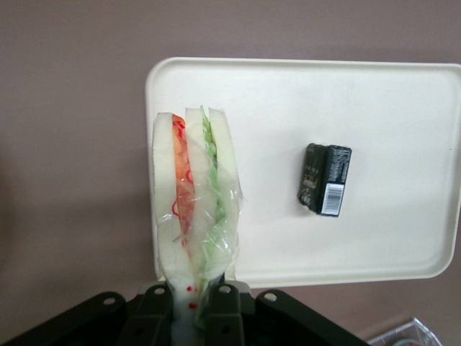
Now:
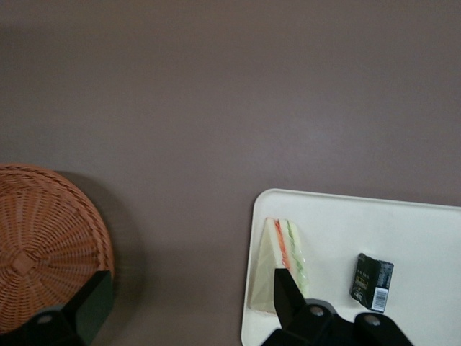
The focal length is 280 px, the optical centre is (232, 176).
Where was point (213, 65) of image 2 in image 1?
out of view
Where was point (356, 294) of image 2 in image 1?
[304, 198]
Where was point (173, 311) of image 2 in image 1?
[59, 248]
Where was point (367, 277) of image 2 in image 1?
[316, 171]
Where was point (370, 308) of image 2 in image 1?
[320, 212]
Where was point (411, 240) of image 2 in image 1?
[380, 119]
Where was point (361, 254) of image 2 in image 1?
[310, 145]
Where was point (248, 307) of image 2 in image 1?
[161, 231]
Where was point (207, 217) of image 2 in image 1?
[80, 112]
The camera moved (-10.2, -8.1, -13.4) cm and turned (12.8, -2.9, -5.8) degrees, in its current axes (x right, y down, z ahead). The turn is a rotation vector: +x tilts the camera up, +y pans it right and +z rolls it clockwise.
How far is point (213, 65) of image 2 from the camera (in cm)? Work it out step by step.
Same point in image 1: out of view, so can't triangulate
Estimated depth ≈ 46.1 cm
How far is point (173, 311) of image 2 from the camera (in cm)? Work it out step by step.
Same point in image 1: (59, 248)
Lens distortion: small
With the camera's turn undone = (59, 248) rotated by (-12.8, 2.9, 5.8) degrees = (56, 297)
Parallax in x = 56 − 173 = -117 px
Pixels from centre = 56 − 232 = -176 px
Depth = (focal length × move right − pixels from centre × move ahead) ÷ parallax = (280 × (-10.2) − (-176) × (-13.4)) ÷ (-117) = (-2856 − 2358.4) ÷ (-117) = -5214.4 ÷ (-117) = 44.6 cm
